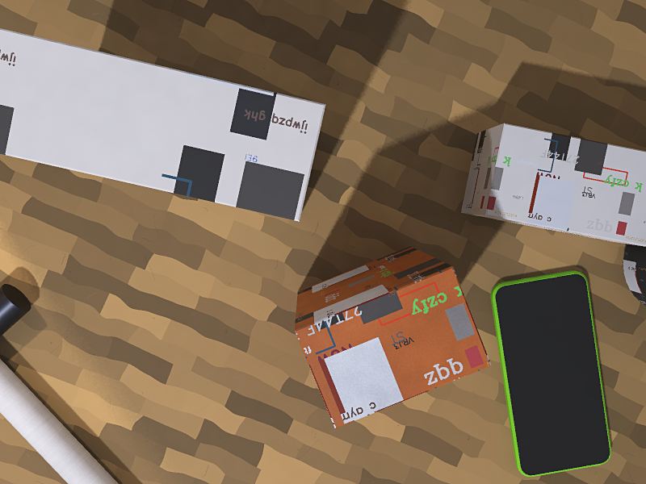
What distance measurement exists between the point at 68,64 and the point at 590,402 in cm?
44.1

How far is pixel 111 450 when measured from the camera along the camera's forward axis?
523mm

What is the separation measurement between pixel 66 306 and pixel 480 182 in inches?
12.77

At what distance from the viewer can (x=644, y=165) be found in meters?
0.446

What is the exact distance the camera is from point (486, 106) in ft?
1.680

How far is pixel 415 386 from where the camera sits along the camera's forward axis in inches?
14.56

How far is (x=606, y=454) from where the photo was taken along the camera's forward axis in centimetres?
52.4

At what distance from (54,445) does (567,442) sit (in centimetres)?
39.1

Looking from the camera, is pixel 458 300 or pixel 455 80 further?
pixel 455 80

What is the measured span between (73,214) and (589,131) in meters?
0.400

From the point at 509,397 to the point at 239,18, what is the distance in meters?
0.356

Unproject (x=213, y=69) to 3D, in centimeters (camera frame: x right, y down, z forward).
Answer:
(-8.3, -13.0, 50.5)

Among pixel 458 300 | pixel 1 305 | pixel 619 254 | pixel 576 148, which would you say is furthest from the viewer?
pixel 619 254

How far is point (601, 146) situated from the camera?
1.458 ft

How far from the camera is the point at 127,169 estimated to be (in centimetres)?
31.9

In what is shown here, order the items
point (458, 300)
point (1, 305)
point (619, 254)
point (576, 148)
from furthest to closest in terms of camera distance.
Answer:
point (619, 254), point (1, 305), point (576, 148), point (458, 300)

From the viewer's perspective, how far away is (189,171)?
31.9cm

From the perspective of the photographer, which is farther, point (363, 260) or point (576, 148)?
point (363, 260)

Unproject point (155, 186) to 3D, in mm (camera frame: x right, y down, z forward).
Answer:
(-80, -26, 320)

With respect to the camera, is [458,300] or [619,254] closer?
[458,300]

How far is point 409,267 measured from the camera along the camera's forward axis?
42.0cm

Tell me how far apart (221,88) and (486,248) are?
0.279 meters

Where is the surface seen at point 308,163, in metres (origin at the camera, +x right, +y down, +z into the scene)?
(-0.007, -0.038, 0.321)
